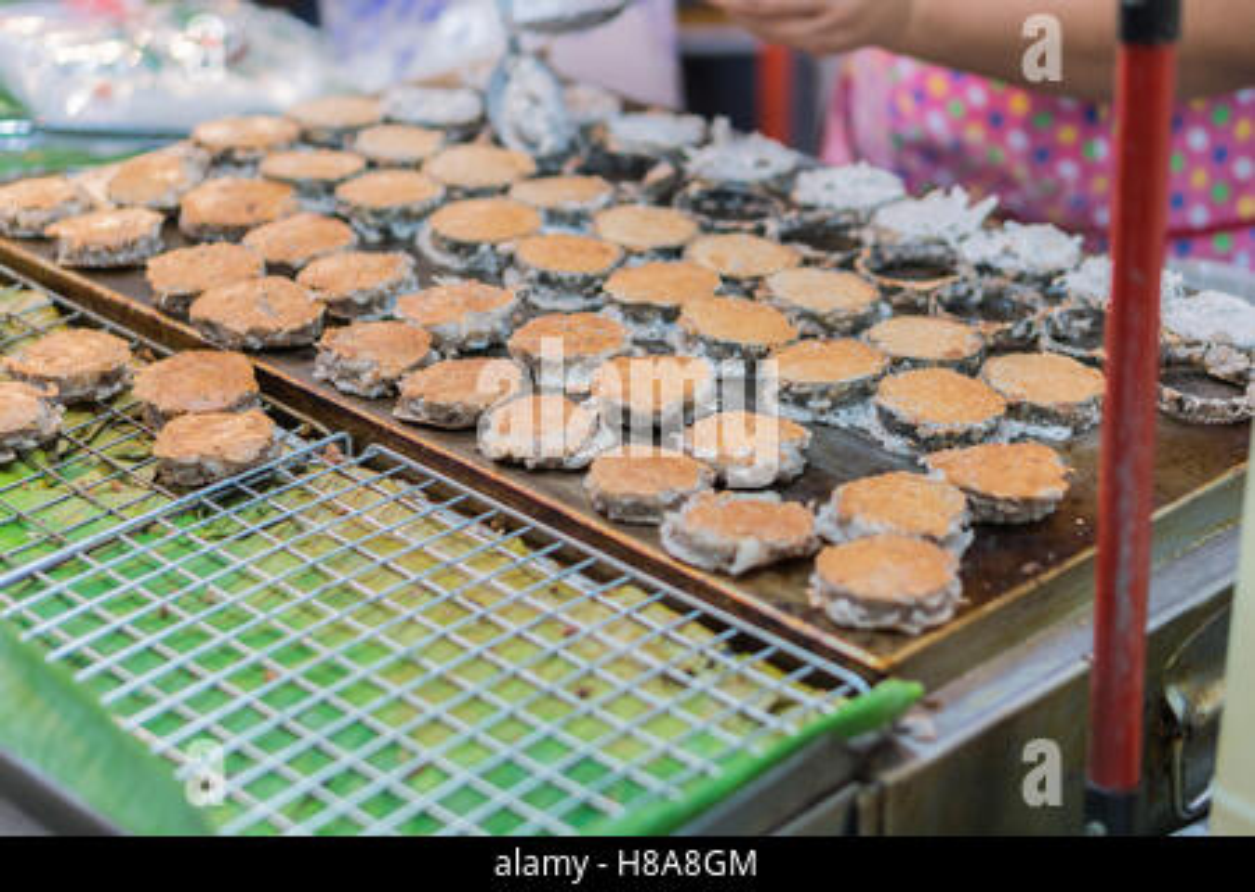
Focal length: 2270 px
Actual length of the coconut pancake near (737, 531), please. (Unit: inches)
I'd put the coconut pancake near (737, 531) at 3 inches.
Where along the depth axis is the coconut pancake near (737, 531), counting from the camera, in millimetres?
1127 millimetres.
